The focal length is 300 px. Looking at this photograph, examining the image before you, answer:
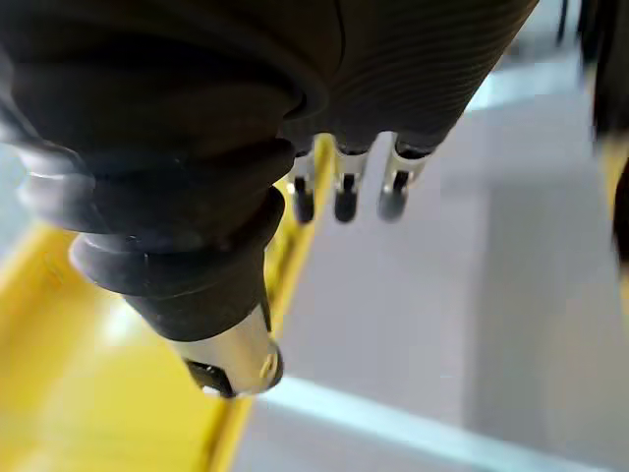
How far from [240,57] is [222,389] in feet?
0.258

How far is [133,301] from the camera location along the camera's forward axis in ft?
0.198

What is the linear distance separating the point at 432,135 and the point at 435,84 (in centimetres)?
3.0

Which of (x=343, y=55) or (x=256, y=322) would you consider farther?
(x=256, y=322)

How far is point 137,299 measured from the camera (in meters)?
0.061

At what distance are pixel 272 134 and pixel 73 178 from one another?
0.032 metres

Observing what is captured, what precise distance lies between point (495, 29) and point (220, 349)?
0.278 feet

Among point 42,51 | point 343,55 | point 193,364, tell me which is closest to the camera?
point 42,51

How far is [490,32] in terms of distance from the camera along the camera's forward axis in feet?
0.168

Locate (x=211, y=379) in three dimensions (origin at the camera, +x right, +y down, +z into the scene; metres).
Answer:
(-0.025, 0.034, 0.079)

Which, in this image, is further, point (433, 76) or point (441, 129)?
point (441, 129)

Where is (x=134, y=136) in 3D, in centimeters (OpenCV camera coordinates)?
(-2.2, -1.4, 3.8)

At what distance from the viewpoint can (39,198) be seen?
4.3 centimetres

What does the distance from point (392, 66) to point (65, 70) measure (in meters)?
0.052

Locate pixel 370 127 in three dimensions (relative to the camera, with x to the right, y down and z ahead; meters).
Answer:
(0.017, -0.033, 0.080)

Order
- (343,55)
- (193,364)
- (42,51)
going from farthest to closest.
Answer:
1. (193,364)
2. (343,55)
3. (42,51)

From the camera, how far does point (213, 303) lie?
0.062m

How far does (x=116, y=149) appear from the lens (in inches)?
1.53

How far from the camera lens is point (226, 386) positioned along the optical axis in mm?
82

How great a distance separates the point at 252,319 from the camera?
7.3 cm

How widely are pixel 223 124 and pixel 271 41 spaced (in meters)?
0.013

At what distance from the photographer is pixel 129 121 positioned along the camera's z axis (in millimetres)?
37
